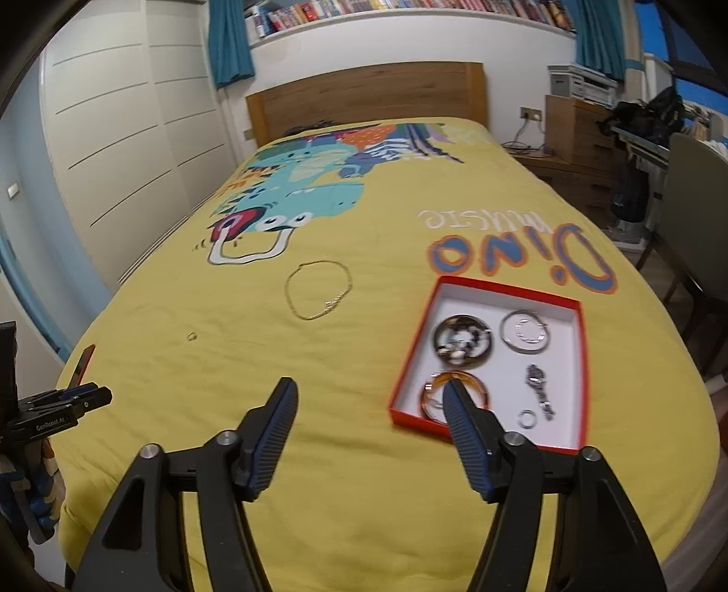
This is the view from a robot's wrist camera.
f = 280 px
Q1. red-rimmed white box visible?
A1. yes

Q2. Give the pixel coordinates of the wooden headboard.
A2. <364, 96>

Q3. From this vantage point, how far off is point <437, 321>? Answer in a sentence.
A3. I'd say 35.9 centimetres.

